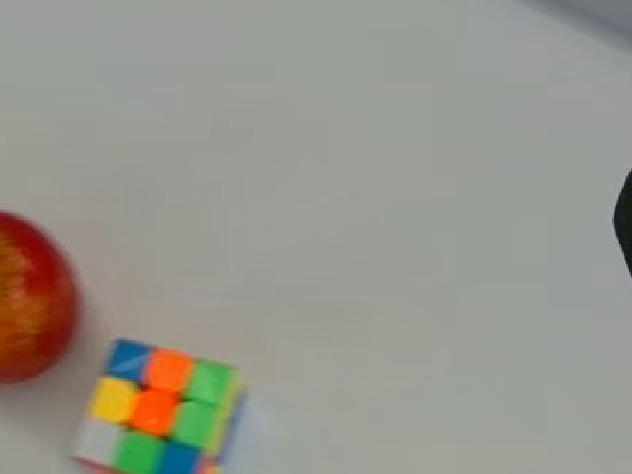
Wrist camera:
Let me know the depth of pixel x=429, y=368. The camera is 0.469 m from pixel x=429, y=368.
What is the distance between the camera and pixel x=234, y=339? I'd say 0.472 m.
What is the distance between the camera and pixel x=150, y=82? 0.531 m, roughly.
From this vantage point, how far off is pixel x=41, y=57? Around 0.536 m.
depth from camera for pixel x=193, y=351 Around 0.466 m.
Give the depth of pixel x=505, y=363 relative to the camera. Depth: 0.471 m.
camera to pixel x=264, y=162 distance pls The depth is 0.515 m.
